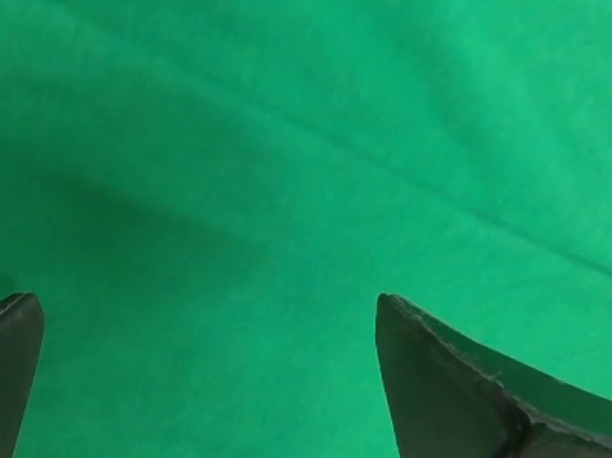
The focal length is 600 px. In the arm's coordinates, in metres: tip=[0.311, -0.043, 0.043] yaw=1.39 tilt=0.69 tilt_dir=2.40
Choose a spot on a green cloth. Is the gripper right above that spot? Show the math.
Green cloth: pixel (244, 67)
Going straight down, the gripper lands at: (167, 265)
Offset right in the picture ≈ 0.023 m
Offset up in the picture ≈ 0.056 m
Picture right, in the arm's axes = (cos(yaw), sin(yaw)) = (cos(1.39), sin(1.39)) = (0.180, 0.984)
Picture up, in the arm's axes = (-sin(yaw), cos(yaw)) = (-0.984, 0.180)
Move = offset right × picture right + offset up × picture up = 0.023 × (0.180, 0.984) + 0.056 × (-0.984, 0.180) = (-0.051, 0.033) m
New position = tip + move = (0.311, -0.043) + (-0.051, 0.033) = (0.260, -0.010) m
Distance to move = √((-0.051)² + 0.033²) = 0.061 m
Lined up (within 0.02 m)? 0.061 ≥ 0.02, so no
